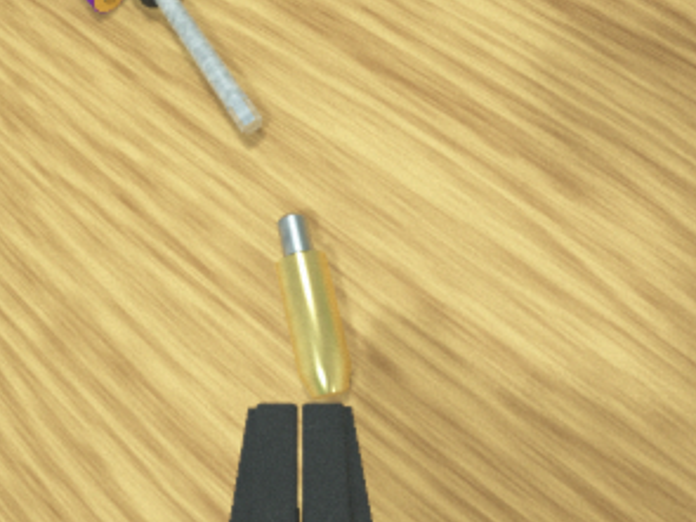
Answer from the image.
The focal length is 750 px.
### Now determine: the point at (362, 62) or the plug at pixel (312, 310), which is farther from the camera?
The more distant is the point at (362, 62).

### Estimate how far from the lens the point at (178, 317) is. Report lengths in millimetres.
Depth: 231 mm.

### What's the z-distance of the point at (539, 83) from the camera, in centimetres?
Roughly 22.9 cm.

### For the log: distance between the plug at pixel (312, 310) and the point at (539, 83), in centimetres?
approx 10.1 cm

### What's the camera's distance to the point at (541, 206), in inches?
Close to 8.6 in.

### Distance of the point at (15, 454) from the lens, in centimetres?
It's roughly 22.9 cm from the lens.

